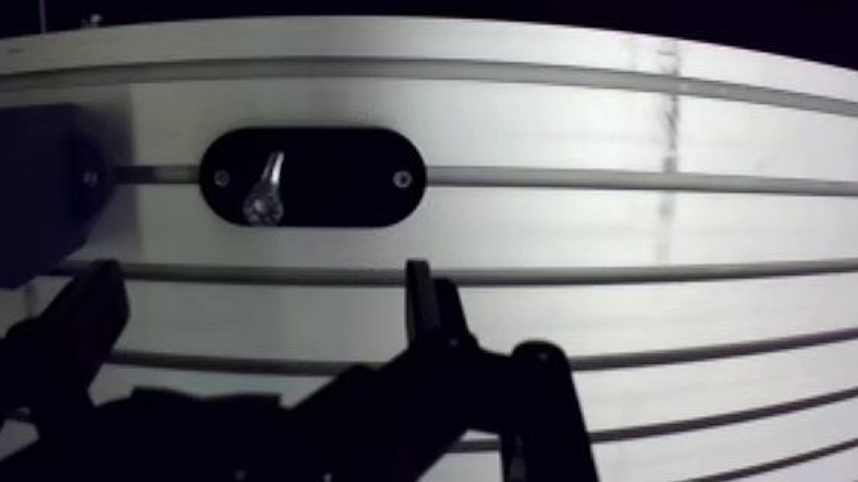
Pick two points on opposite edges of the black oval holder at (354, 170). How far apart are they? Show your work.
Real size ~ 10.4 cm
Edges: (199, 177), (425, 177)
Size in the image = 425 - 199 = 226 px
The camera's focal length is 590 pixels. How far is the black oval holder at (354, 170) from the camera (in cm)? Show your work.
Distance from the camera = focal length * real size / size in the image = 590 * 10.4 / 226 = 27.2 cm
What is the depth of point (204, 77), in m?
0.270
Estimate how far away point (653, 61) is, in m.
0.263
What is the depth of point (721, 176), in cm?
27.9
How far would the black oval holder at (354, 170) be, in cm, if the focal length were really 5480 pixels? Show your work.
Distance from the camera = focal length * real size / size in the image = 5480 * 10.4 / 226 = 252.2 cm
